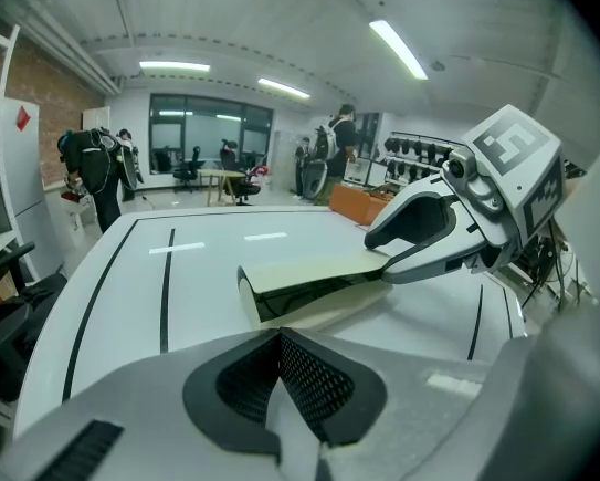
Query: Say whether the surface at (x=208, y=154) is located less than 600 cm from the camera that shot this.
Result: yes
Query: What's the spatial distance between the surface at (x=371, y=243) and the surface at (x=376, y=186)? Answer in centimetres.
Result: Best guess: 305 cm.
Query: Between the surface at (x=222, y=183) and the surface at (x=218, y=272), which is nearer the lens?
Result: Pretty sure it's the surface at (x=218, y=272).
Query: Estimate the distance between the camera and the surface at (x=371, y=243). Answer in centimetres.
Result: Maybe 19 cm.
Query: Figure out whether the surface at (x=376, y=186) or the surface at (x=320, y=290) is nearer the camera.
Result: The surface at (x=320, y=290) is closer.
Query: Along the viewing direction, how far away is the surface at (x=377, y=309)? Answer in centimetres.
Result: Estimated at 17 cm.
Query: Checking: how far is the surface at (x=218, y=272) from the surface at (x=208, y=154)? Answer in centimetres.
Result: About 510 cm, straight-line.
